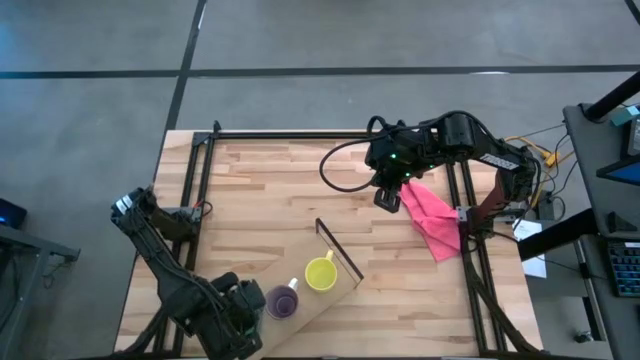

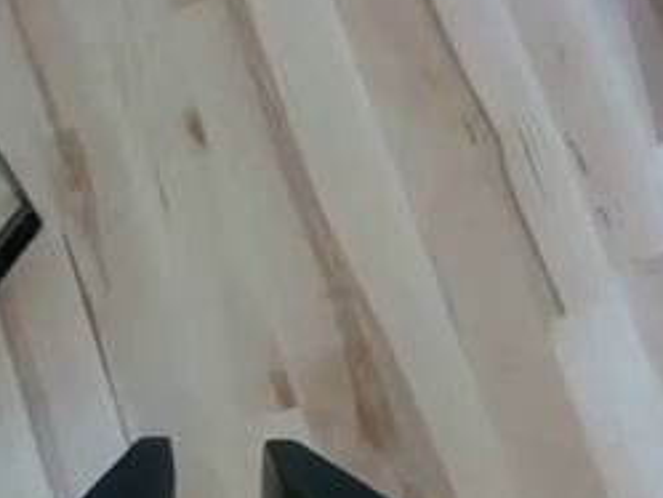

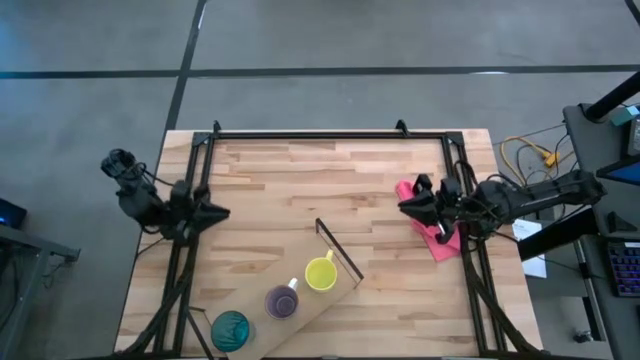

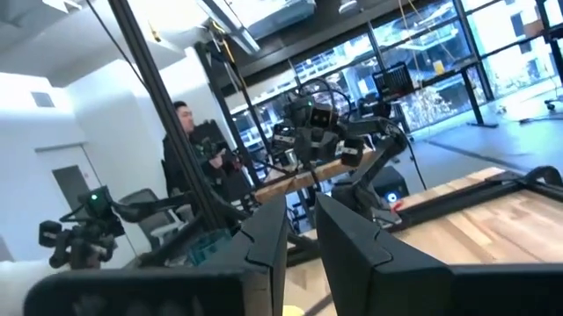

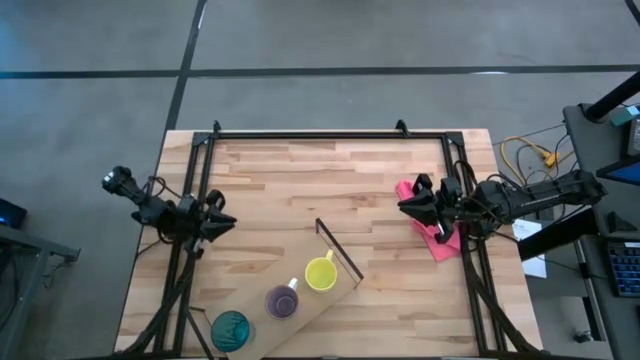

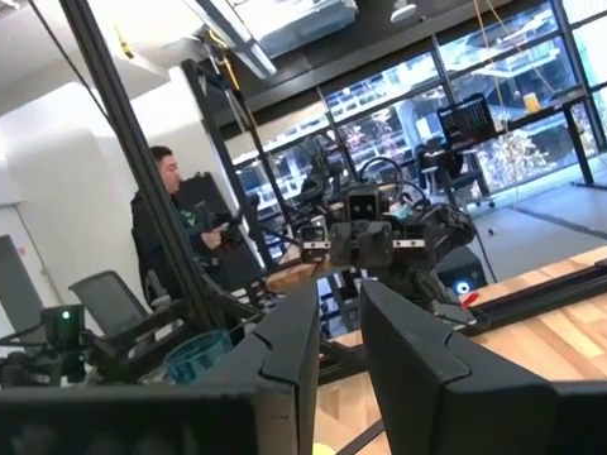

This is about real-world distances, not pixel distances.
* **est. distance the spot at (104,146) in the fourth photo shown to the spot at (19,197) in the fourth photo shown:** 122.6 cm
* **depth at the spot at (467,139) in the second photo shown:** 48.4 cm
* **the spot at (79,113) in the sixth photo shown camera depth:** 408.0 cm
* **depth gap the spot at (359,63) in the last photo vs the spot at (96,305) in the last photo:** 171.2 cm
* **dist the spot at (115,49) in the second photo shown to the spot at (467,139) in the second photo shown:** 19.2 cm
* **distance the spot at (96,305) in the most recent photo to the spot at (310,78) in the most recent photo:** 306.1 cm
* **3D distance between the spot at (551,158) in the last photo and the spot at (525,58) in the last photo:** 106.7 cm
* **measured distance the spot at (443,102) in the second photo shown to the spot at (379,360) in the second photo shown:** 14.2 cm
